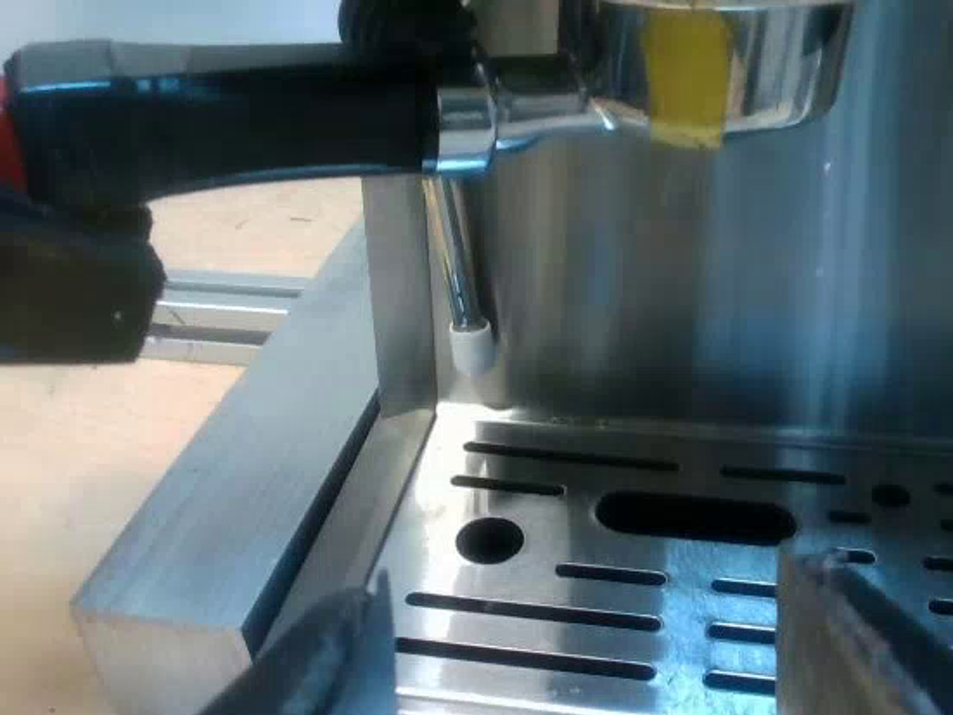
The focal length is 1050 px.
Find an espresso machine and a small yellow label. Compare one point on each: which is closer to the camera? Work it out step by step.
Espresso machine: pixel (735, 277), depth ~ 29.7 cm
Small yellow label: pixel (685, 44), depth ~ 20.9 cm
Comparison: 20.9 < 29.7
Closer: small yellow label
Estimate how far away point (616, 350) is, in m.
0.312
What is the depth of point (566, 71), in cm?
22.5
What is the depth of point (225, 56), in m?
0.194
